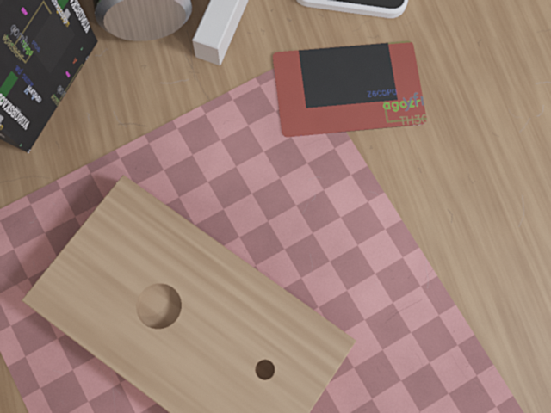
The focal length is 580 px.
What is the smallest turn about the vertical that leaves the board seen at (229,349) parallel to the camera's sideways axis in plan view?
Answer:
35 deg
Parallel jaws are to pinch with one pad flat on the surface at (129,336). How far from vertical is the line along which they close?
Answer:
0 deg
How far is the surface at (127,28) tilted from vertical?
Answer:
0 deg
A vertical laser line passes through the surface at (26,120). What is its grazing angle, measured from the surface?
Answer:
0 deg
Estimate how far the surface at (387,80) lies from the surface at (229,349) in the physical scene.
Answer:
7 inches
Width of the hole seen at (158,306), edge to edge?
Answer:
1 inch
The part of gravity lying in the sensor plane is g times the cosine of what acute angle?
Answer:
77 deg
